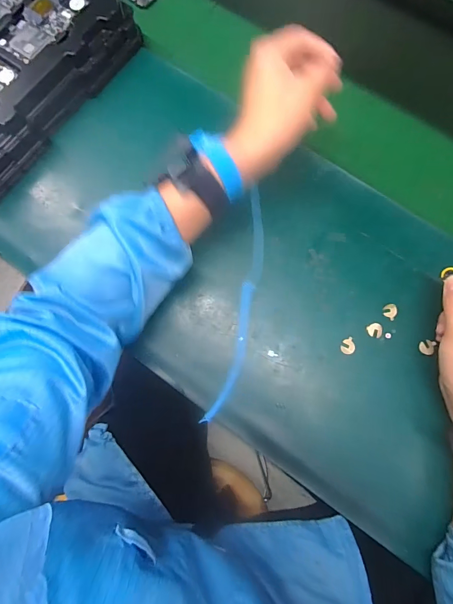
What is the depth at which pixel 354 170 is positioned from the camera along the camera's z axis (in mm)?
497

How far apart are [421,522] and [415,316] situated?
0.23 metres

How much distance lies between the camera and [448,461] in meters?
0.37

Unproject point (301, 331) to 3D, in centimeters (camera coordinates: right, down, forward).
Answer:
(9.3, 3.6, 40.8)

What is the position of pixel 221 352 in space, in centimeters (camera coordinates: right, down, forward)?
(-0.7, 6.1, 40.3)

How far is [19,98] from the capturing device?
1.367 feet

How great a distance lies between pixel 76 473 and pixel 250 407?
12.20 inches

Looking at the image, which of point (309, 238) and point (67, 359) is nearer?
point (67, 359)

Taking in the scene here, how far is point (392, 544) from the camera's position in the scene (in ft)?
1.20

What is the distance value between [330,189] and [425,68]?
0.39m

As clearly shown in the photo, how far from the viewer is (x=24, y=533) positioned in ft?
0.61

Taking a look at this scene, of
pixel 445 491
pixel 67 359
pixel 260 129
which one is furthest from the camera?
pixel 445 491

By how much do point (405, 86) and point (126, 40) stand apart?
520mm

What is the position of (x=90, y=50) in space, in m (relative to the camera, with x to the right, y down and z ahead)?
(-0.180, -0.333, 0.436)

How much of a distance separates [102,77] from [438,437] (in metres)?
0.63

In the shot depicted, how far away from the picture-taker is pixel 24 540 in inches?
7.22

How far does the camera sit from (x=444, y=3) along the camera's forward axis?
537mm

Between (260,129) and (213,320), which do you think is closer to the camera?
(260,129)

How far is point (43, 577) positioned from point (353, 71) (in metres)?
0.87

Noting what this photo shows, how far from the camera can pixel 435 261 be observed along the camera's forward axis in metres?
0.42

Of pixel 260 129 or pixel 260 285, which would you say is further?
pixel 260 285

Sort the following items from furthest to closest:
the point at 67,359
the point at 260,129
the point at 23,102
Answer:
the point at 23,102, the point at 260,129, the point at 67,359

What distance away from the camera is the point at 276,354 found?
0.40 m
